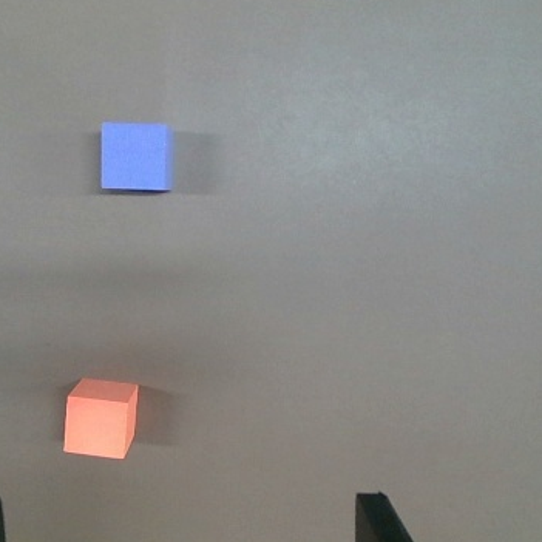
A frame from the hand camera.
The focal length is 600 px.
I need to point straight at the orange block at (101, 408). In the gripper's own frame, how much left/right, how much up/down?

left: 104 millimetres, down: 110 millimetres

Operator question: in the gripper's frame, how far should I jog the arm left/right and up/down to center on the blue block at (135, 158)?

left: 63 millimetres, up: 133 millimetres

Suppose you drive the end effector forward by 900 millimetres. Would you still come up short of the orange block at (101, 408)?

nope

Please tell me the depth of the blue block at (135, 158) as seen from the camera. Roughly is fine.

549 millimetres

